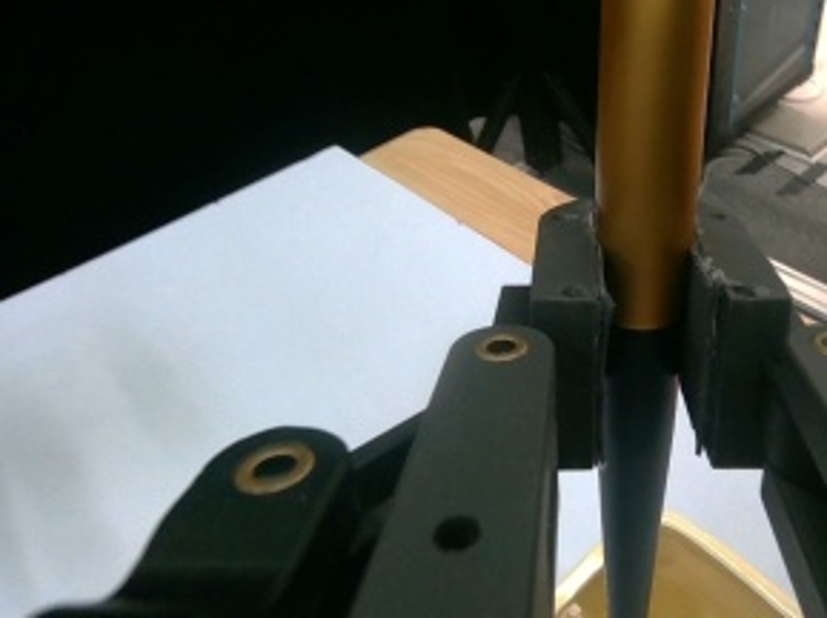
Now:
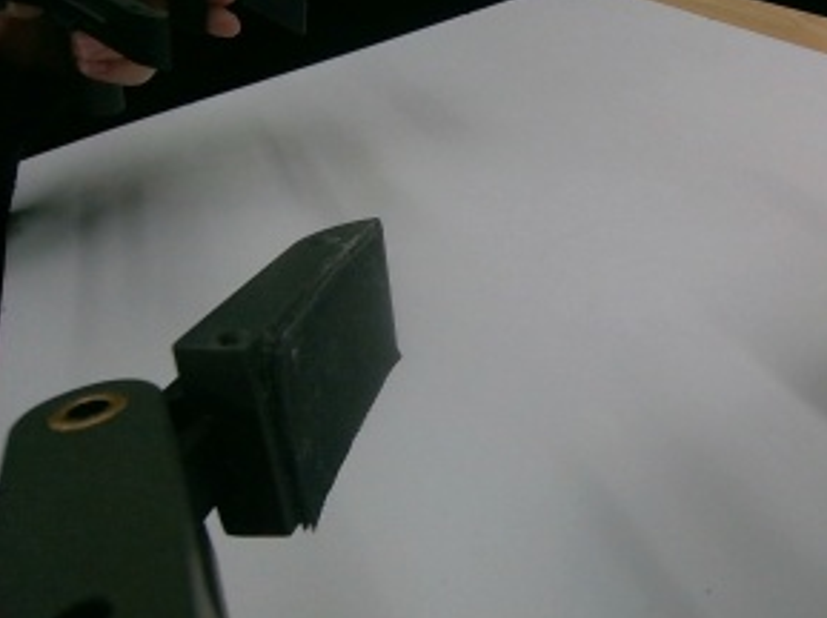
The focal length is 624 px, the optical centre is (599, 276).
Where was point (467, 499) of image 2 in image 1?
out of view
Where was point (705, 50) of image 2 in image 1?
[446, 267]
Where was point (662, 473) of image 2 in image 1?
out of view
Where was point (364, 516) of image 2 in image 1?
out of view
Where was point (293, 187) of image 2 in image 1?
out of view
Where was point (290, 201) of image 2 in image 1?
out of view
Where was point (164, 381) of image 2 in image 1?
out of view
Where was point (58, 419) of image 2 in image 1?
on the gripper
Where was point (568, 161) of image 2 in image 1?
hidden
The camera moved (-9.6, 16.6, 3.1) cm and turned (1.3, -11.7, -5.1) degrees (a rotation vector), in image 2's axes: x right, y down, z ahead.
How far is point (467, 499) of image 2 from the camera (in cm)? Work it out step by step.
Same point in image 1: out of view, so can't triangulate
Depth by eye ~ 20.4 cm
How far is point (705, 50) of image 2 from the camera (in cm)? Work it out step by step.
Same point in image 1: (446, 267)
Lens distortion: small
Corrected for the turn = (446, 267) rotated by (-1.3, 11.7, 5.1) degrees = (577, 274)
Shift in y = 274 - 50 = 224 px
Pixels from centre = 274 - 276 = -2 px
Depth = (focal length * move down - pixels from centre * move ahead) / shift = (624 * 16.6 - (-2) * 3.1) / 224 = (10358.4 - (-6.2)) / 224 = 10364.6 / 224 = 46.3 cm
